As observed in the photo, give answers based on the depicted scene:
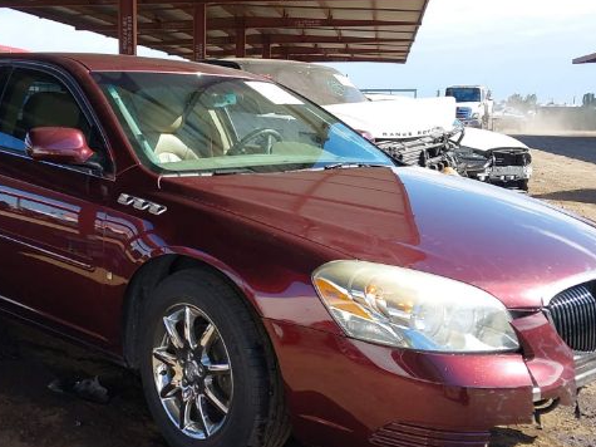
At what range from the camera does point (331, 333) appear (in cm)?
258

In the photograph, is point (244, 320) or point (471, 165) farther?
point (471, 165)

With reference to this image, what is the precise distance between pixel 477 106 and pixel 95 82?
2651cm

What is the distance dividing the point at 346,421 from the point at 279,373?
0.97 feet

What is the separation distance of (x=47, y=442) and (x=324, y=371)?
4.32 ft

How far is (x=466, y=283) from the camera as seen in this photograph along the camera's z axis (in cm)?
266

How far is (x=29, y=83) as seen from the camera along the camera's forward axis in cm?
388

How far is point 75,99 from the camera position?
3609 mm

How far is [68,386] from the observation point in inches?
144

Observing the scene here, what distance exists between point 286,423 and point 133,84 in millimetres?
1878

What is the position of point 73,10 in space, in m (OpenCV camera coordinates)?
(-7.40, -7.01, 25.18)

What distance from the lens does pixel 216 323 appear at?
9.24 feet

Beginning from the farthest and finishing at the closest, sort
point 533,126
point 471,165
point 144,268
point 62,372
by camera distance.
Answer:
point 533,126, point 471,165, point 62,372, point 144,268

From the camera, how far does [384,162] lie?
13.9 ft

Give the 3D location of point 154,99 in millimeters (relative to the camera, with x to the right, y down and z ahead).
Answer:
(-699, -603, 3754)

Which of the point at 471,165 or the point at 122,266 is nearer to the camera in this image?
the point at 122,266

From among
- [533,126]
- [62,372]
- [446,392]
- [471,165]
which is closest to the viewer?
[446,392]

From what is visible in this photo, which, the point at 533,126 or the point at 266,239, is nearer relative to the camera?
the point at 266,239

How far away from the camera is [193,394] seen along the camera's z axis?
298cm

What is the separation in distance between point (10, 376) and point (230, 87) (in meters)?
1.92

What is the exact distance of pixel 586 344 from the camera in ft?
9.70

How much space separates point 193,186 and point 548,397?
5.04ft

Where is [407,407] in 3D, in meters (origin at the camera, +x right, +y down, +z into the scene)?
(0.35, 0.59, 2.51)
